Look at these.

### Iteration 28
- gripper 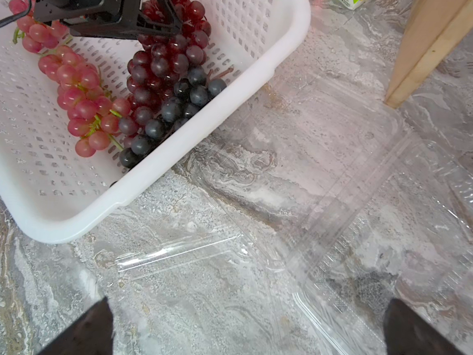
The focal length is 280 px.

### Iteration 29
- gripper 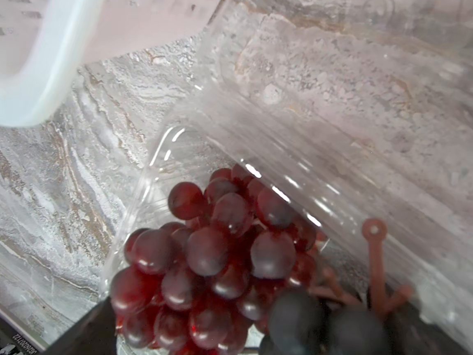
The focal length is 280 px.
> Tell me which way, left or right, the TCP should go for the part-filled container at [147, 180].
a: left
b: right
a
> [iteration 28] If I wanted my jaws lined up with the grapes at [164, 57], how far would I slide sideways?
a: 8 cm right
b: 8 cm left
b
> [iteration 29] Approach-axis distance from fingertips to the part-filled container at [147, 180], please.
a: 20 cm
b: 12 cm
b
